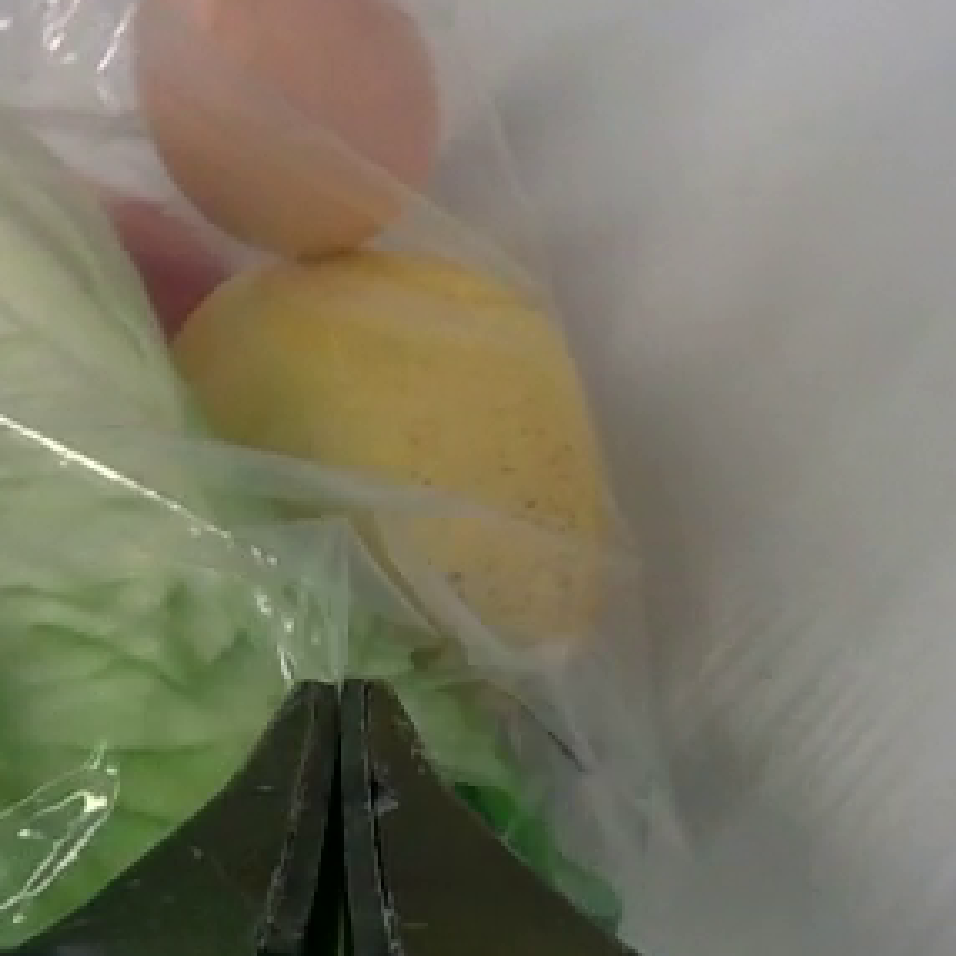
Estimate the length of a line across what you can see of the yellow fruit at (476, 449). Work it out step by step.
Real span ≈ 7.2 cm
Endpoints: (257, 267), (602, 553)
Span in pixels = √((602 − 257)² + (553 − 267)²) = 448 px
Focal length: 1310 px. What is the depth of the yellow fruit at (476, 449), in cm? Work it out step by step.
Distance = focal length × real span / span in pixels = 1310 × 7.2 / 448 = 21.1 cm
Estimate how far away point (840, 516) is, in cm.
22.8
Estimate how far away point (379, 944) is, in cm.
7.8
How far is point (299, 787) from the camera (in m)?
0.11
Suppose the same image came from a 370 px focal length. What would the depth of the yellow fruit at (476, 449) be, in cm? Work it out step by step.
Distance = focal length × real span / span in pixels = 370 × 7.2 / 448 = 5.9 cm
